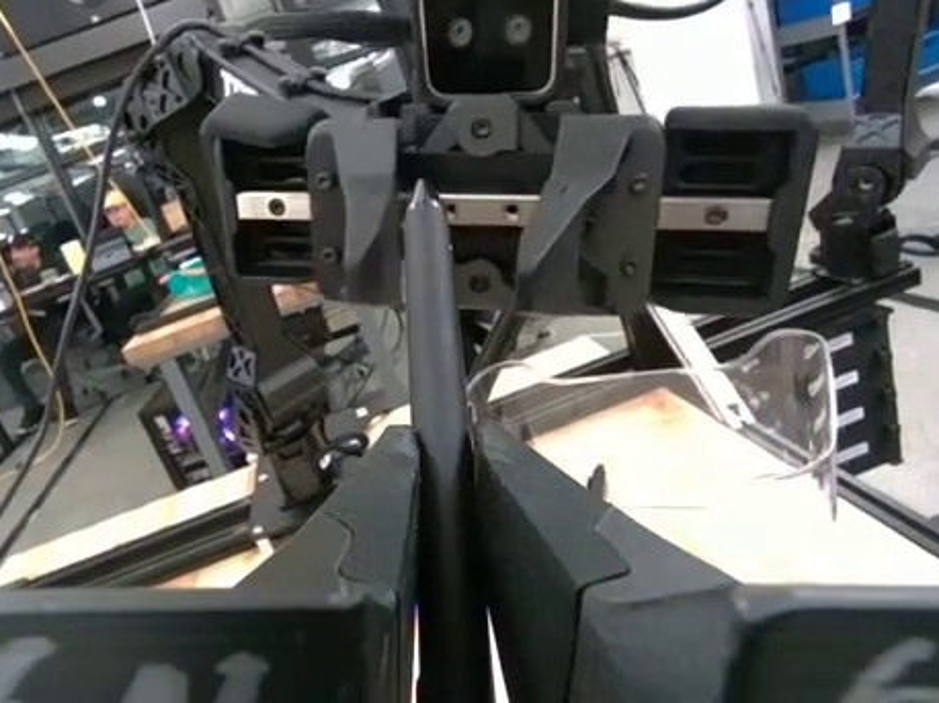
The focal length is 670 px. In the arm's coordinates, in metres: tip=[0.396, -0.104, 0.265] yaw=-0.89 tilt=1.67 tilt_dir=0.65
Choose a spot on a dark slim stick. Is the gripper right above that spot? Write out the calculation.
Dark slim stick: pixel (423, 355)
Spot straight below the gripper: (441, 456)
Error right in the picture ≈ 0.002 m
Error up in the picture ≈ 0.005 m
Picture right, in the arm's axes = (cos(yaw), sin(yaw)) = (cos(-0.89), sin(-0.89)) = (0.629, -0.777)
Picture up, in the arm's axes = (-sin(yaw), cos(yaw)) = (0.777, 0.629)
Move = error right × picture right + error up × picture up = 0.002 × (0.629, -0.777) + 0.005 × (0.777, 0.629) = (0.005, 0.002) m
New position = tip + move = (0.396, -0.104) + (0.005, 0.002) = (0.401, -0.102) m
Length of the move = √(0.005² + 0.002²) = 0.005 m
Lined up (within 0.02 m)? 0.005 < 0.02, so yes
